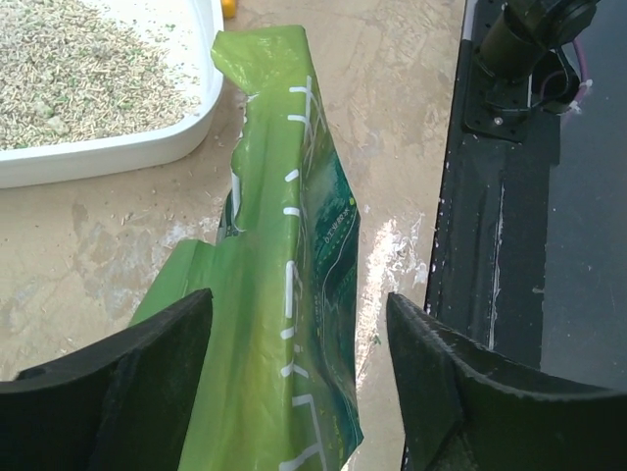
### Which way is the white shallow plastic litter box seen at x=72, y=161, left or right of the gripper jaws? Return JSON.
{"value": "left"}

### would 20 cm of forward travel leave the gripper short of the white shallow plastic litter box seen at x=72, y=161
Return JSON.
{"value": false}

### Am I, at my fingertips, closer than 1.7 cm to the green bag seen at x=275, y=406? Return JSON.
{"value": false}

